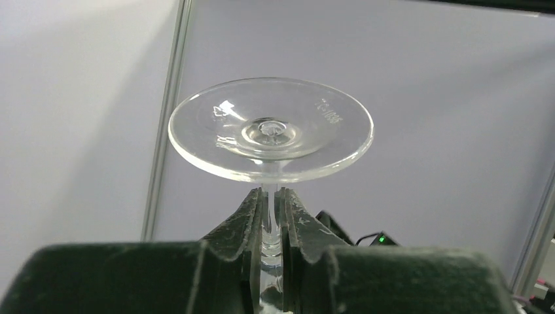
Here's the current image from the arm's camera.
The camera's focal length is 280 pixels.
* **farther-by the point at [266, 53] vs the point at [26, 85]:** 26.9 cm
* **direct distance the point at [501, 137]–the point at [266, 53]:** 63.0 cm
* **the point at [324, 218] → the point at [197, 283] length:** 33.3 cm
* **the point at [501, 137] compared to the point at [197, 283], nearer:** The point at [197, 283]
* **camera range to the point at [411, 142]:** 71.0 cm
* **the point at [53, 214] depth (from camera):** 63.3 cm
